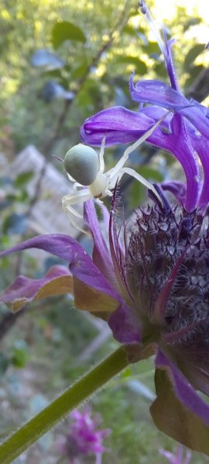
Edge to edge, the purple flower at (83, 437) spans 4.8 centimetres.
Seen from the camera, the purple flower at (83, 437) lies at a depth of 71.2 centimetres.
